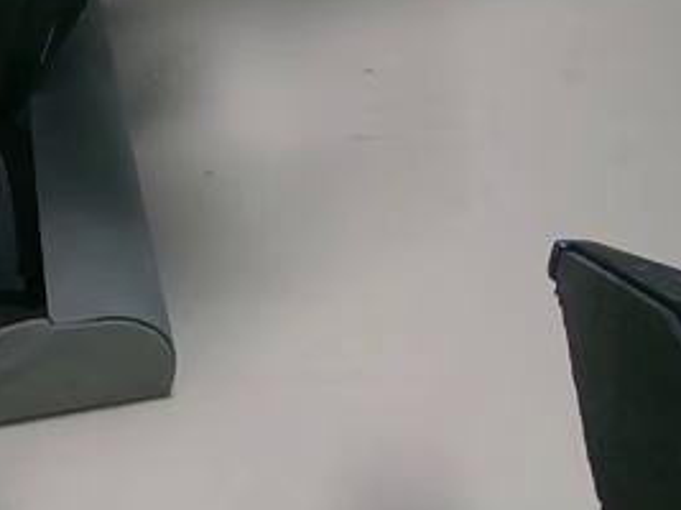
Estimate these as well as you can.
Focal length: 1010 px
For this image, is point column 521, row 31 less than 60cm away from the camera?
yes

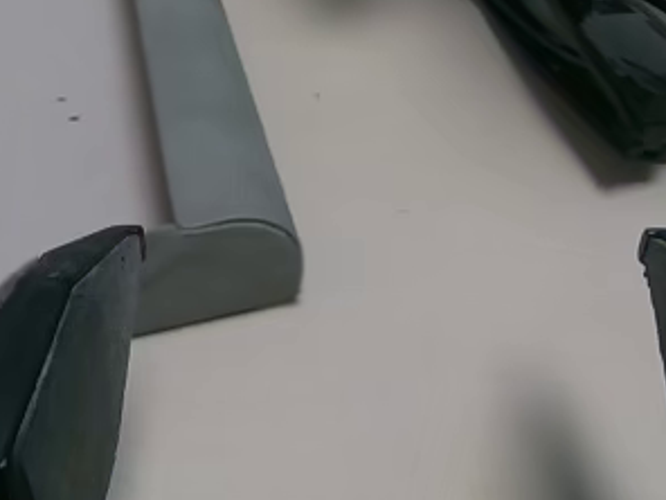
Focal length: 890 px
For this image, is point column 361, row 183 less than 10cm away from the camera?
no

